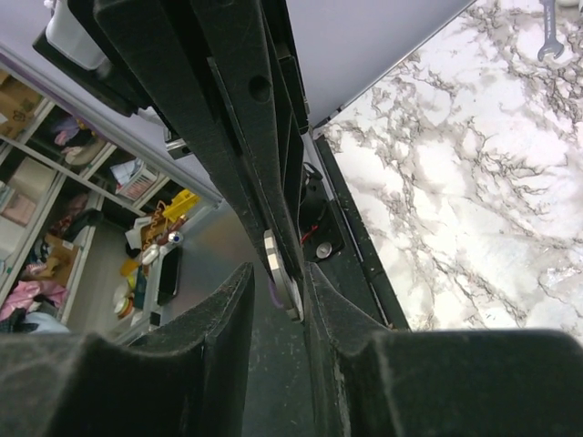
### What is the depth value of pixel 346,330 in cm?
Close to 7.6 cm.

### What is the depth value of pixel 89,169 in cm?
Close to 230.3 cm.

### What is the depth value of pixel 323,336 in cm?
Close to 7.3 cm.

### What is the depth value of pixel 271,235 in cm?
Close to 14.5 cm.

